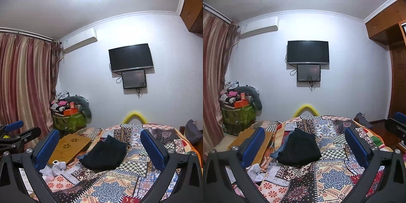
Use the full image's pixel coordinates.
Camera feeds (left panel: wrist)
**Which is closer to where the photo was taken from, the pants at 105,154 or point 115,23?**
pants at 105,154

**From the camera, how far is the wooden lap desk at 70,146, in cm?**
81.5

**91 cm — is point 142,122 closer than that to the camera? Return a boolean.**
false

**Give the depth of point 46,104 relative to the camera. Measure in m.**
1.774

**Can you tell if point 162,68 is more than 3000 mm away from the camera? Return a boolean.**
false

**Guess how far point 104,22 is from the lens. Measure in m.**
1.554

